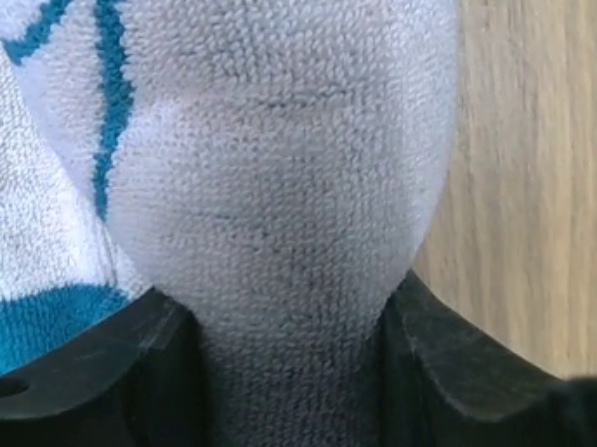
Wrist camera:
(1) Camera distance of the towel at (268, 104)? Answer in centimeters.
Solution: 9.6 cm
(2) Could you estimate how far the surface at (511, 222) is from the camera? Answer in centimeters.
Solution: 18.3 cm
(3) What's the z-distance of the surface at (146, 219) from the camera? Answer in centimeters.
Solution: 10.6 cm
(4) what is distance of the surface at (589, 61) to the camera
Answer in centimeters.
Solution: 16.6 cm
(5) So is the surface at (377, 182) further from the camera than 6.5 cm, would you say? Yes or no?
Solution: yes
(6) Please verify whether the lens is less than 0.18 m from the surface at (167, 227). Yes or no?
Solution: yes
